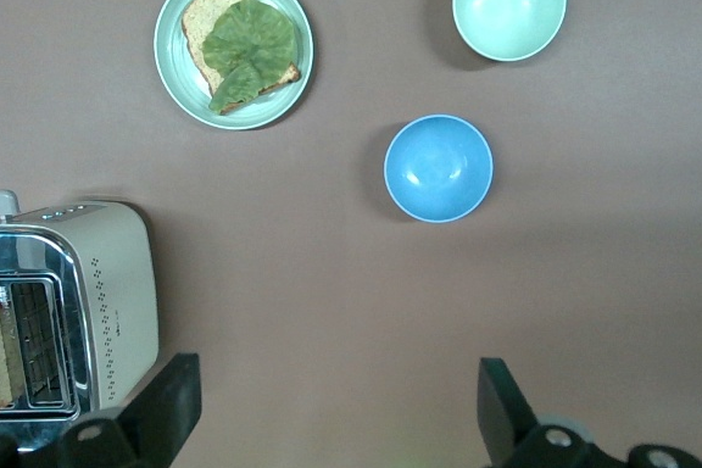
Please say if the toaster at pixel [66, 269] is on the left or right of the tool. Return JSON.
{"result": "left"}
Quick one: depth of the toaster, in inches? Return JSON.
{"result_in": 18.7}
